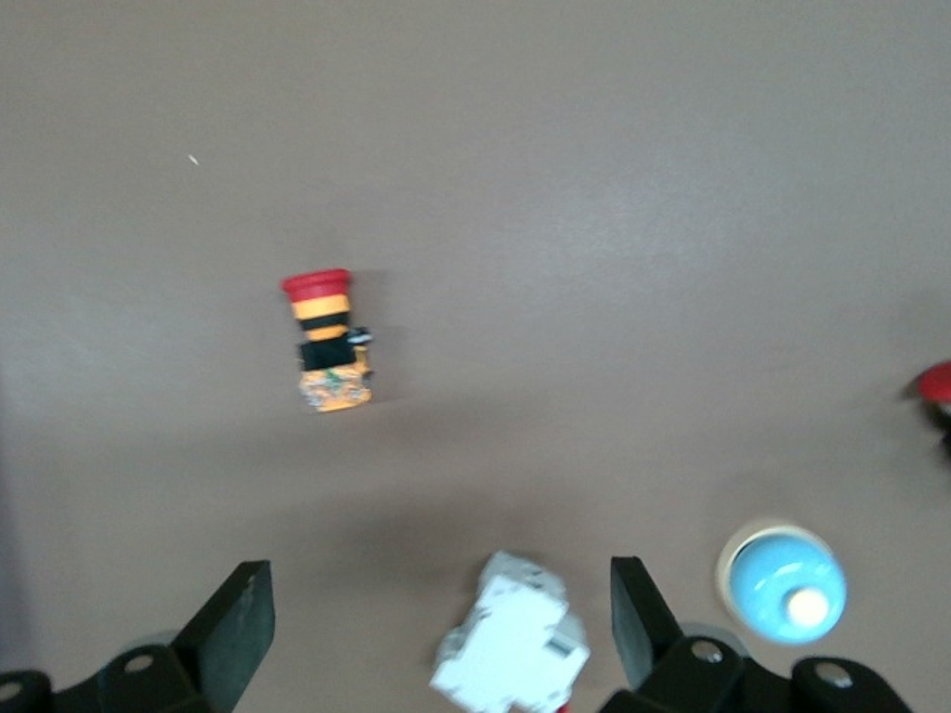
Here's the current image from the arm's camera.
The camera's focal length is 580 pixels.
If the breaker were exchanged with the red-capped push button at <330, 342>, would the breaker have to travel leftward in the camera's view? yes
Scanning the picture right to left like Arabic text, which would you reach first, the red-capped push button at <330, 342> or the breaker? the breaker
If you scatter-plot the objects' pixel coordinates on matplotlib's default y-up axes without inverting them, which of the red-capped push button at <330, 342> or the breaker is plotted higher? the breaker
